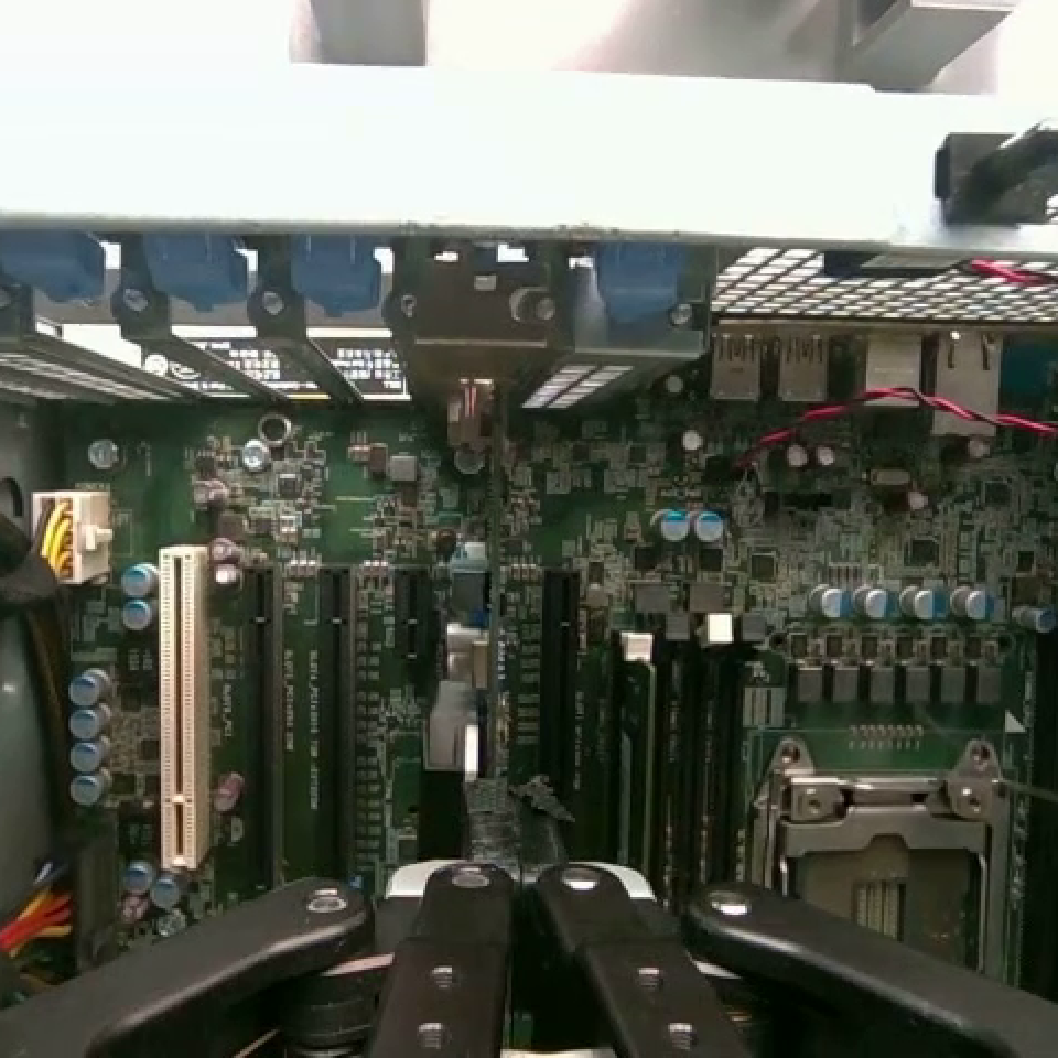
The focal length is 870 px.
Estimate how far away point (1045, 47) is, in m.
0.257
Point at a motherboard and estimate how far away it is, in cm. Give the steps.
Pixel: (730, 655)
Edges: (73, 637), (1034, 659)
Apparent span = √((1034 - 73)² + (659 - 637)²) = 961 px
Actual span ≈ 27.2 cm
Depth = focal length · actual span / apparent span = 870 · 27.2 / 961 = 24.6 cm
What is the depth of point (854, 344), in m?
0.220
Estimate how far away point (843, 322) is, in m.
0.206
